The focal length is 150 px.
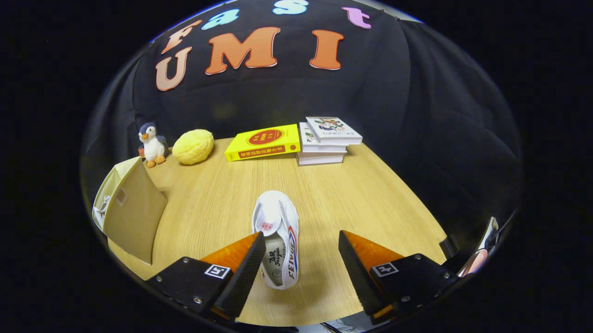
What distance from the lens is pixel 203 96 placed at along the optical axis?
0.573 m

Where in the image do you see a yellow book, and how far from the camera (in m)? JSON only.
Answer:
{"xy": [262, 142], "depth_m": 0.510}

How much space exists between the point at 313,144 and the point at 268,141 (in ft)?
0.528

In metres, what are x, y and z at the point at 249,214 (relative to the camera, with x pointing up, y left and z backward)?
(-0.110, 0.116, -0.317)

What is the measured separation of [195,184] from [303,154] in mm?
370

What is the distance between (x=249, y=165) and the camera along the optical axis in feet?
1.619

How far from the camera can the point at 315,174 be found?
0.459 meters

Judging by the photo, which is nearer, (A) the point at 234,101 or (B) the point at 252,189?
(B) the point at 252,189

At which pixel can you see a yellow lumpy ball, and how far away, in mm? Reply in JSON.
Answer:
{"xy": [192, 146], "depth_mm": 436}

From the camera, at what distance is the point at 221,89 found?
57.5cm

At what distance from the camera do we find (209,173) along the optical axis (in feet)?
1.468

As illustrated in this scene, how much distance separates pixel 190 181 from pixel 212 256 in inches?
17.08

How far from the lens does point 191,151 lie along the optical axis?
1.434 ft

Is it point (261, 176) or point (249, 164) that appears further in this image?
point (249, 164)

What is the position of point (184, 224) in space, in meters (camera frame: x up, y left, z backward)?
(-0.144, 0.284, -0.266)

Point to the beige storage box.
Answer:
(132, 214)

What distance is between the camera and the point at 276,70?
0.562 meters

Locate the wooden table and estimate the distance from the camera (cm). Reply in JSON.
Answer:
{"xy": [371, 194], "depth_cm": 37.0}

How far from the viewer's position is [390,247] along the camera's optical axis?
0.726 feet

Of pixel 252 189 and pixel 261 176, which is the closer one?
pixel 252 189

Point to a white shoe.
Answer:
[277, 237]

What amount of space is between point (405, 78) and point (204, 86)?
1.115m

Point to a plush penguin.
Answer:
(151, 144)
